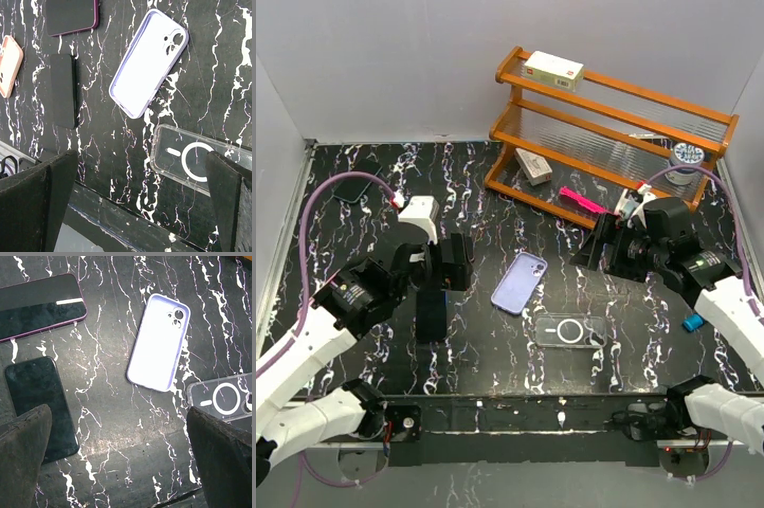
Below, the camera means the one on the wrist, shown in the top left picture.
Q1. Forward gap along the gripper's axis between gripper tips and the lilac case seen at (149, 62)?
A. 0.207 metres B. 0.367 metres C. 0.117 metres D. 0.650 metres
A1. A. 0.207 metres

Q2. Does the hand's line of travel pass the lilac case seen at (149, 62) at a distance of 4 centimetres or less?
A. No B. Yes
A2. A. No

